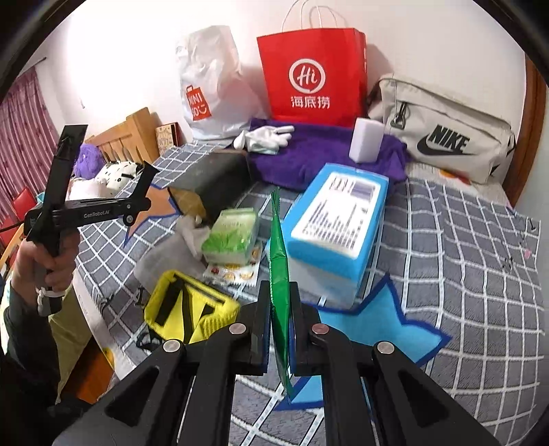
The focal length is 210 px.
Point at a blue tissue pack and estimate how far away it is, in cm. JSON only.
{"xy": [330, 226], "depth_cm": 19.2}
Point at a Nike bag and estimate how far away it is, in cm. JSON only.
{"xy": [429, 135], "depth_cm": 30.6}
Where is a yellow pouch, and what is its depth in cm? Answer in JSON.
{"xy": [199, 310], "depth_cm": 19.3}
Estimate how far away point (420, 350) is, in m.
0.138
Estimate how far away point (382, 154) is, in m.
0.349
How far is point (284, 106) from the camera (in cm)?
45.2
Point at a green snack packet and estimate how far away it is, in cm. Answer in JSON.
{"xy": [279, 278], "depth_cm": 10.4}
